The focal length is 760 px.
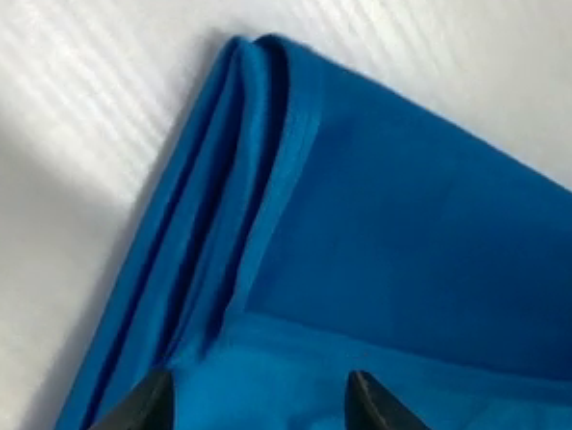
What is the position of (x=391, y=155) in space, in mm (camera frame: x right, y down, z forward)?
(29, -16, 214)

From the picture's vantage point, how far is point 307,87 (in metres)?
0.191

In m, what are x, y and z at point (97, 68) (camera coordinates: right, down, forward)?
(-0.044, -0.034, 0.181)

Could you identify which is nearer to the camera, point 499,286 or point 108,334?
point 108,334

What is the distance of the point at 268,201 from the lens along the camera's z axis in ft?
0.637

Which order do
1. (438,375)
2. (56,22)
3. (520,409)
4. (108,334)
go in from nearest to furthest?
(56,22), (108,334), (438,375), (520,409)

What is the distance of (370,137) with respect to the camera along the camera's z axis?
0.685 feet

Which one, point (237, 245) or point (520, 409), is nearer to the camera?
point (237, 245)

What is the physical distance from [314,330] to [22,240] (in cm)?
8.6

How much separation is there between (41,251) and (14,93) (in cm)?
3.8

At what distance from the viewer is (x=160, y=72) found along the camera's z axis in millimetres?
188

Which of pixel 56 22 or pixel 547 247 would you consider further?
pixel 547 247

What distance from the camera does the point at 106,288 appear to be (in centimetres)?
19.5

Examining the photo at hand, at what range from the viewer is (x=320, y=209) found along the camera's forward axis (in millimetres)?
209

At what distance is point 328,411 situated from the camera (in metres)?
0.228

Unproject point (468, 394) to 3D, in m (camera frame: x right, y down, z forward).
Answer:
(0.063, 0.062, 0.256)

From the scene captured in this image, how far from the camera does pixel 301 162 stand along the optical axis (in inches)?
7.72

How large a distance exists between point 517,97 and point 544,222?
4.1 cm

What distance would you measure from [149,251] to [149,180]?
0.018 meters

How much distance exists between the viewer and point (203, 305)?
0.648 feet

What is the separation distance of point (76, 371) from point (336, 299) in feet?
0.251

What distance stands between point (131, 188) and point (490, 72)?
0.376 feet

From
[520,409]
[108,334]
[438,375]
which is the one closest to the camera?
[108,334]
